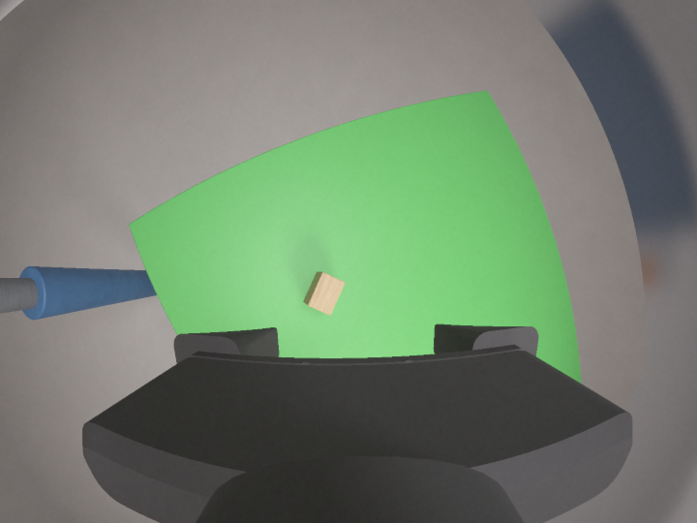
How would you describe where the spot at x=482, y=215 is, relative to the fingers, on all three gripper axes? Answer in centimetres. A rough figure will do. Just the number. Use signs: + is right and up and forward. +24, +12, +35
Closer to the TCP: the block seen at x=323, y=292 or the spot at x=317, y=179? block seen at x=323, y=292
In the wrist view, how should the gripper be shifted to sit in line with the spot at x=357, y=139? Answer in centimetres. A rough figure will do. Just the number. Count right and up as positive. +0, +23
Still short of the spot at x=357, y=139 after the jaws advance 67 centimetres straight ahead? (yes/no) no
